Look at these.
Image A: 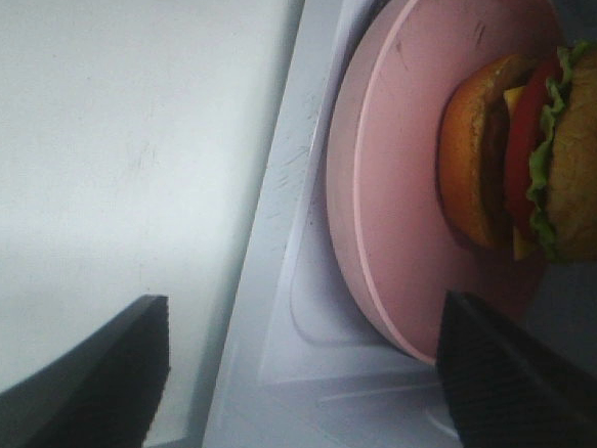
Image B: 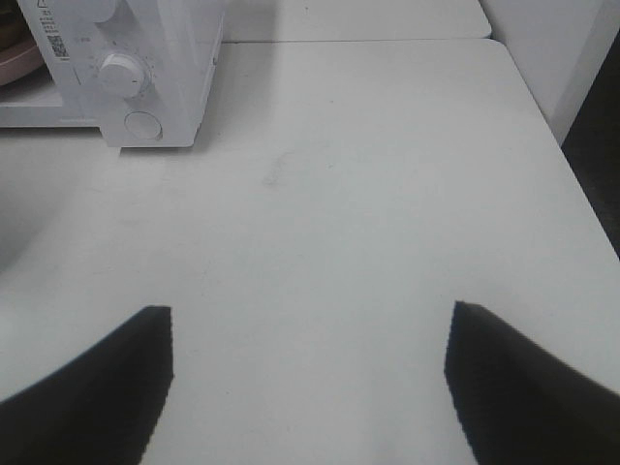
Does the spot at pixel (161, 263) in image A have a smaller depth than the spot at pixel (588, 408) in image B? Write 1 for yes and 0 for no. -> 0
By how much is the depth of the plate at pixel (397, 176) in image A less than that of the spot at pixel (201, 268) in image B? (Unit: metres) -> 0.175 meters
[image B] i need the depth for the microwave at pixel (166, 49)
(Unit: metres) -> about 0.436 meters
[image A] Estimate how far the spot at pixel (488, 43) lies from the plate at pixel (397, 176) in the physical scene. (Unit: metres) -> about 0.101 meters
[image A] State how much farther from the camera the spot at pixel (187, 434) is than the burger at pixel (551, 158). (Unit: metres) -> about 0.039 meters
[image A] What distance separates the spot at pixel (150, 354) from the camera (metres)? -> about 0.106 meters
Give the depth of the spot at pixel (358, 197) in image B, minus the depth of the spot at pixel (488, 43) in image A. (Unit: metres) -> 0.204 meters
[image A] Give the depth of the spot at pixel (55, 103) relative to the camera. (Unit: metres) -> about 0.197 meters
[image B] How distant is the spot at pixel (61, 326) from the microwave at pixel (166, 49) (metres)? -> about 0.253 meters
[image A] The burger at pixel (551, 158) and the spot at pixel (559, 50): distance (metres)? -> about 0.055 meters
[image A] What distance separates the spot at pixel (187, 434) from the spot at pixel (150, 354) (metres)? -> about 0.178 meters
